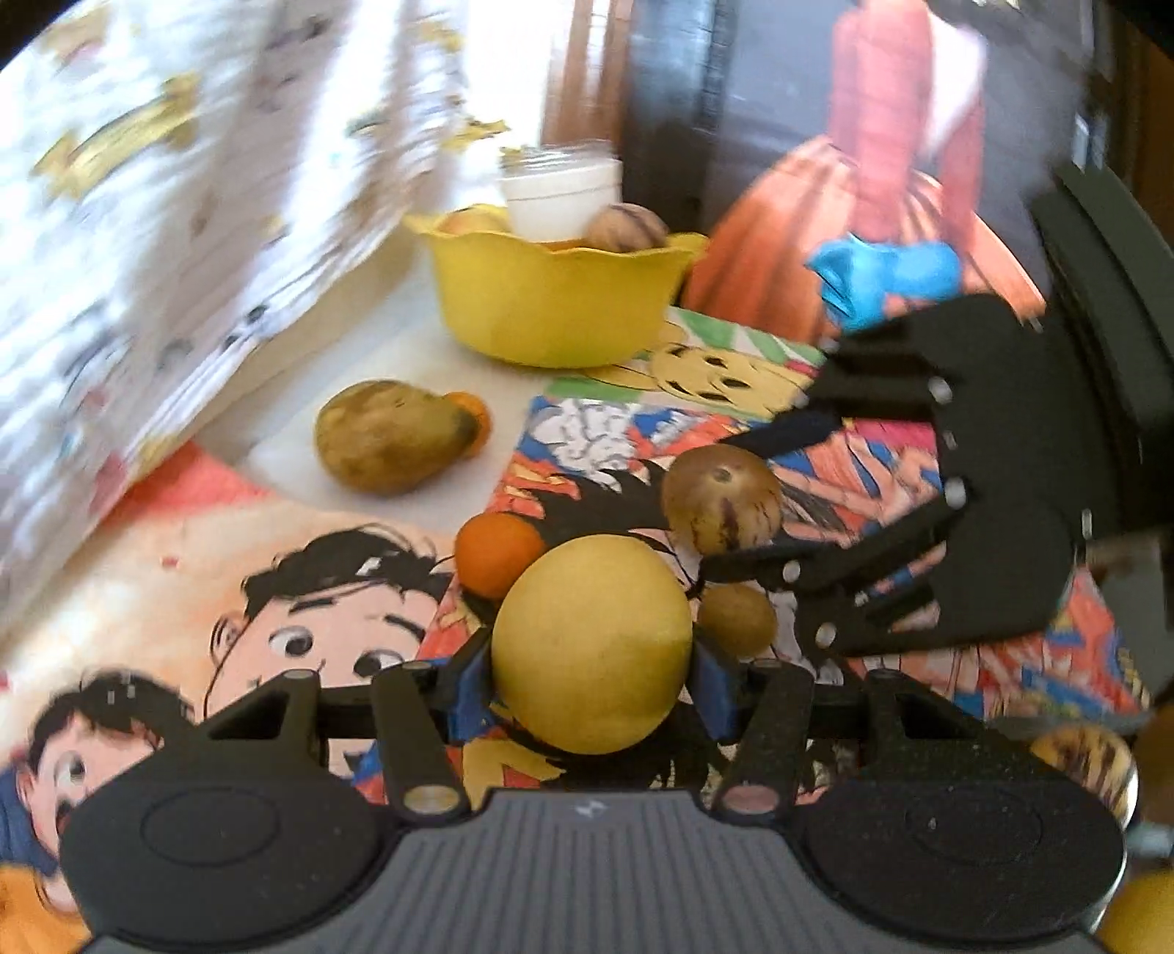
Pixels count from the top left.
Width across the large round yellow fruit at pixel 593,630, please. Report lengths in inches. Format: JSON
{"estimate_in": 2.1}
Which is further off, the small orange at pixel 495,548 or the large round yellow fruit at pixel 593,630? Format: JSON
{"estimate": "small orange"}
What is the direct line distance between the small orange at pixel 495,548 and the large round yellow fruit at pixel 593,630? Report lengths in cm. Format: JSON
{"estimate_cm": 7.8}
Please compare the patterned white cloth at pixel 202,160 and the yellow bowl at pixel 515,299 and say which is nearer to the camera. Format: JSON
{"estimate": "patterned white cloth"}
